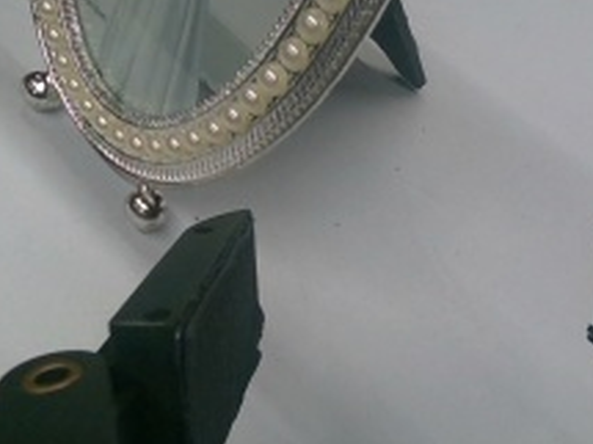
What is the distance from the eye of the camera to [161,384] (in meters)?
0.071

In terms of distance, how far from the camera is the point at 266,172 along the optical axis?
0.201 meters

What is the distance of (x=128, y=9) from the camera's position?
0.550 ft

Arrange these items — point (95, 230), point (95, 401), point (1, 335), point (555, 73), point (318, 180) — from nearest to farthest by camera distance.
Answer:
point (95, 401), point (1, 335), point (95, 230), point (318, 180), point (555, 73)

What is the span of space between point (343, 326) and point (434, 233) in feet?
0.157

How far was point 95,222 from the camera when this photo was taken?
18.2 centimetres

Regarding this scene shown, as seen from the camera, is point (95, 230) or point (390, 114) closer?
point (95, 230)

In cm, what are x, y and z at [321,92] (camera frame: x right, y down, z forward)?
(0.6, -2.8, 12.8)

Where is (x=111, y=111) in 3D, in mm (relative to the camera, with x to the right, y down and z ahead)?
(-51, -31, 177)

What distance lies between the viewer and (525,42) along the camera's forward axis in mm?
266

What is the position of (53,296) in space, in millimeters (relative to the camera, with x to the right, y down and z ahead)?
(-63, 19, 167)

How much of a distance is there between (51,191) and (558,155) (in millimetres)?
181

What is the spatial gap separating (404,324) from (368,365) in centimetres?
1.8

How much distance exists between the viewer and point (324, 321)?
0.173 metres

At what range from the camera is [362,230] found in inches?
7.62

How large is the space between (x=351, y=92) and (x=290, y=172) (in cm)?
4.8

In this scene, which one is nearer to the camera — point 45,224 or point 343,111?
point 45,224

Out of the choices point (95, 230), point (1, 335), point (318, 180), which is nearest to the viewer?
point (1, 335)

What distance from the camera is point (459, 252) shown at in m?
0.194

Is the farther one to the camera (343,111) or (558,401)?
(343,111)

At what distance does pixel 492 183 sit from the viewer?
0.700 feet

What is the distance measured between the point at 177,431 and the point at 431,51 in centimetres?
21.6

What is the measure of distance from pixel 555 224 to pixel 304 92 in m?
0.123
